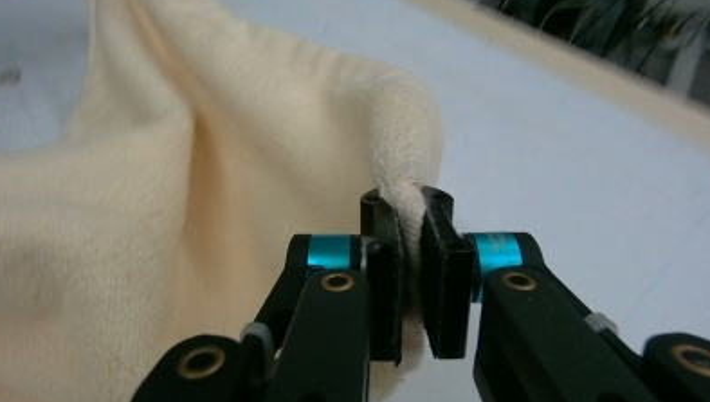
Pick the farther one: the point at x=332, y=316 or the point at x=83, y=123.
the point at x=83, y=123
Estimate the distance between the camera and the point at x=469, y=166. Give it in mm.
247 millimeters
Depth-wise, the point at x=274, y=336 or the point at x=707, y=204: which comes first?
the point at x=274, y=336
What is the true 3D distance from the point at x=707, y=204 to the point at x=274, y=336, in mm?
271 millimeters
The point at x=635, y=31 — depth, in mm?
1558 millimeters
